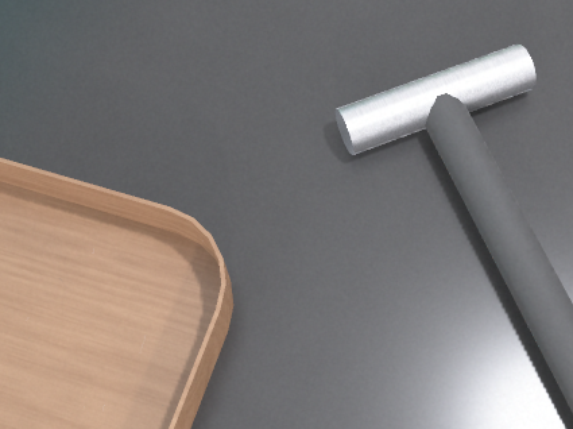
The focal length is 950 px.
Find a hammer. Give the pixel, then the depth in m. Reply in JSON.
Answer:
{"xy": [544, 304], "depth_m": 0.459}

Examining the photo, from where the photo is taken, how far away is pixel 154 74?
1.837 feet

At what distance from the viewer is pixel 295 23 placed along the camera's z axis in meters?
0.569

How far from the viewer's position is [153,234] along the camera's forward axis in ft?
1.684

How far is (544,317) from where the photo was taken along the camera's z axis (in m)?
0.457

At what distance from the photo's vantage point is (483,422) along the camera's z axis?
0.462 metres

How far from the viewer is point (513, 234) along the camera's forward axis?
0.475 meters
